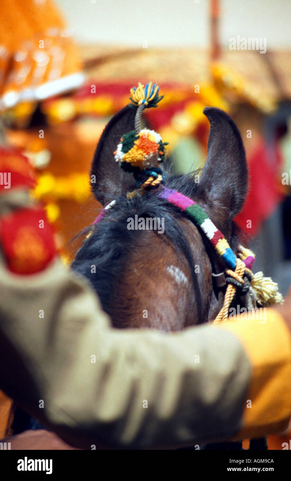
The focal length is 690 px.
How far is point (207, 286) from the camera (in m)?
1.016
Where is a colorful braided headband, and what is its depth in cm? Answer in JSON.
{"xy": [150, 178], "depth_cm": 106.7}
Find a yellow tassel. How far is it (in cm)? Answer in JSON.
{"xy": [266, 290], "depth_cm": 109.3}
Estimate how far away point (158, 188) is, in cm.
108.6
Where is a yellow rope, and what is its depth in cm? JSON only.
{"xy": [230, 291], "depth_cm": 102.9}
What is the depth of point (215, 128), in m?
1.169
